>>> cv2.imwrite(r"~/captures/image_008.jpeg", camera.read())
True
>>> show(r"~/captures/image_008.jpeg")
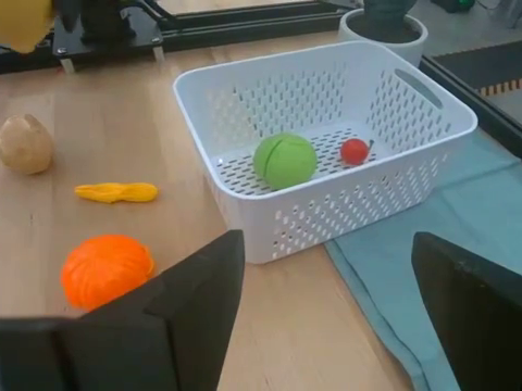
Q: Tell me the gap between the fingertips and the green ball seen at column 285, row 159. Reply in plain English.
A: Something like 18.4 cm.
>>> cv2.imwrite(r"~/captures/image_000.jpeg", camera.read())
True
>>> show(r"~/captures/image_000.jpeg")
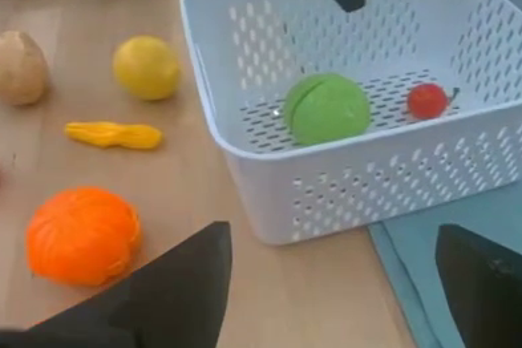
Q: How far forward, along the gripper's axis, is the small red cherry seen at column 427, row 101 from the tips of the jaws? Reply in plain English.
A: Still 18.5 cm.
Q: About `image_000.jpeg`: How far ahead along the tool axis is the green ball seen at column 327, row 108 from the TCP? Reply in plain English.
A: 15.1 cm in the pointing direction.
